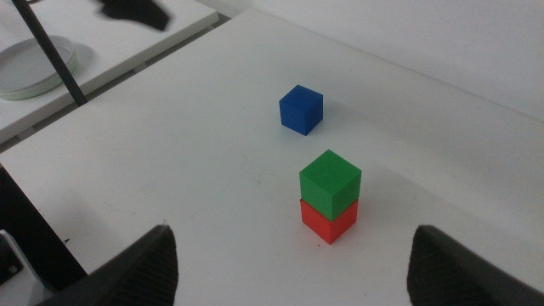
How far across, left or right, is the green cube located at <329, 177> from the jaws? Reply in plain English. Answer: Approximately 0.056m right.
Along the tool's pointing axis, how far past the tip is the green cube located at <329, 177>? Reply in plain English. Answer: 0.291m from the fingertips.
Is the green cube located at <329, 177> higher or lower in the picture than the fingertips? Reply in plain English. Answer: The green cube located at <329, 177> is higher in the picture.
